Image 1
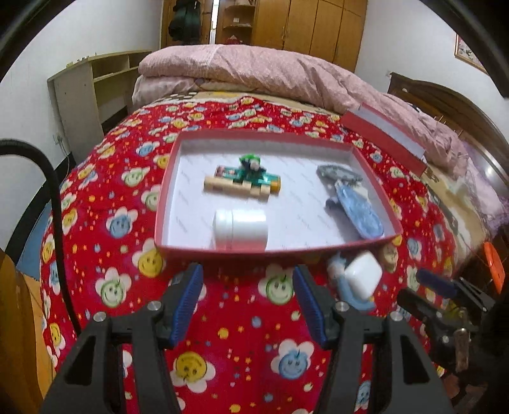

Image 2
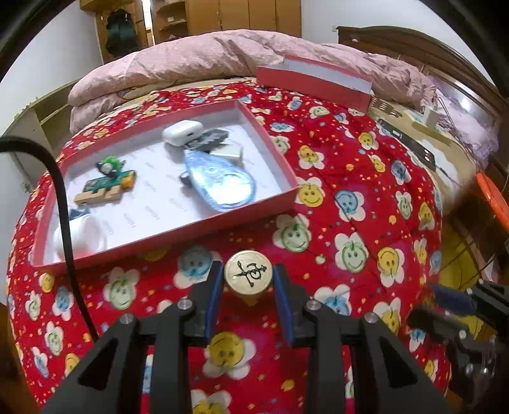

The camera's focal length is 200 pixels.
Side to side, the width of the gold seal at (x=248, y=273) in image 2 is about three centimetres.
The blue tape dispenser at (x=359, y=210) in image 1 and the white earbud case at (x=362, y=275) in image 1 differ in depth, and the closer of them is the white earbud case.
